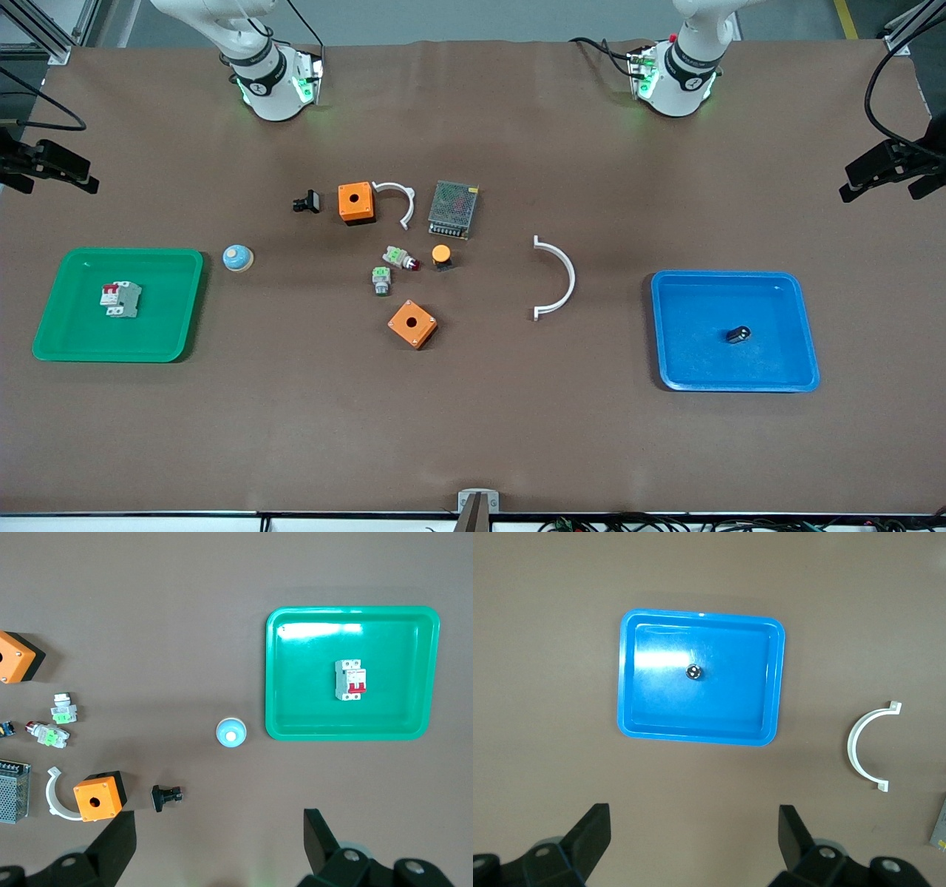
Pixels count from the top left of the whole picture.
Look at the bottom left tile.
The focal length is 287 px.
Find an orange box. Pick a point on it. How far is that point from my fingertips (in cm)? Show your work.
Where the fingertips would meet: at (219, 814), depth ≈ 16.4 cm
Orange box: at (16, 658), depth ≈ 52.4 cm
Ahead = object depth - fingertip depth = 52.4 - 16.4 = 36.0 cm
Right of the fingertips ≈ -39.9 cm
Down from the fingertips ≈ -15.7 cm
Total distance = √(ahead² + right² + down²) = √(36.0² + (-39.9)² + (-15.7)²) = 56.0 cm
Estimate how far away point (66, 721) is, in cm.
58.2
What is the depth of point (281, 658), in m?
0.582
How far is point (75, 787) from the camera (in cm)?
57.2
